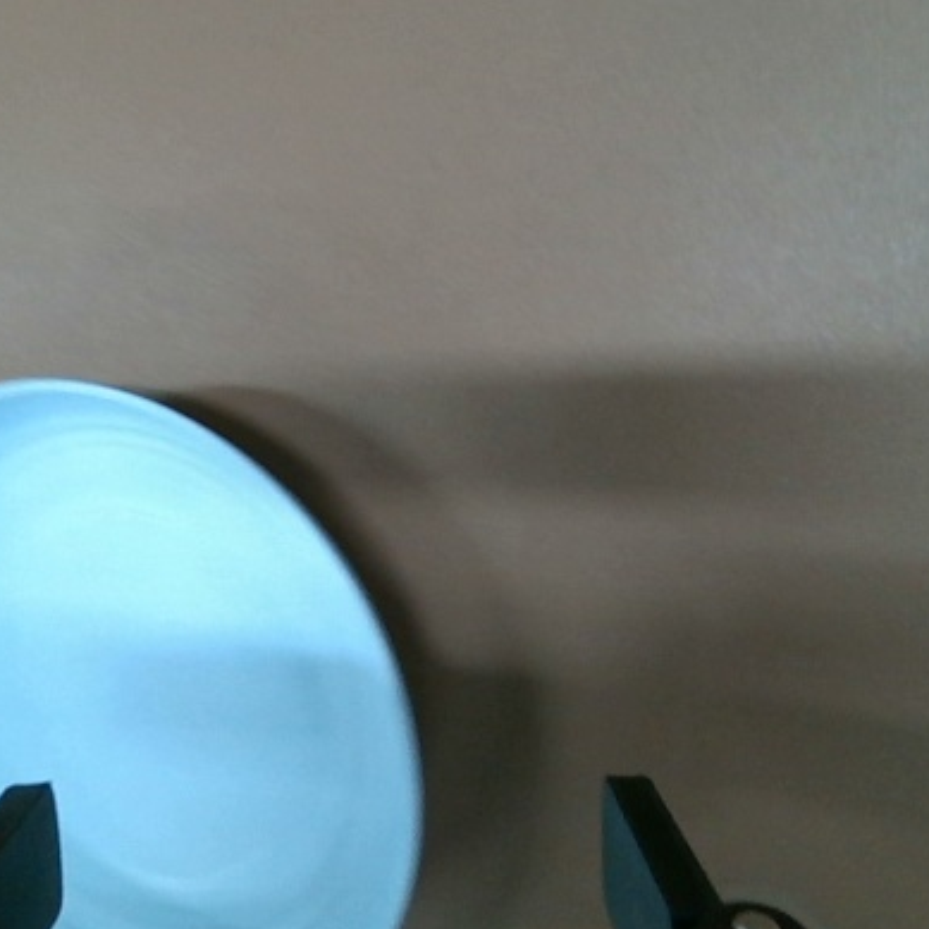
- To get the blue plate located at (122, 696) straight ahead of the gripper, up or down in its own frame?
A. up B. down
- B. down
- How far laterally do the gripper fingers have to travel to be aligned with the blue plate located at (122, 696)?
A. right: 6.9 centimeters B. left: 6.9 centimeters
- B. left: 6.9 centimeters
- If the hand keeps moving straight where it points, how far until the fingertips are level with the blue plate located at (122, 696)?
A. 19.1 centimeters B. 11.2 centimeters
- B. 11.2 centimeters
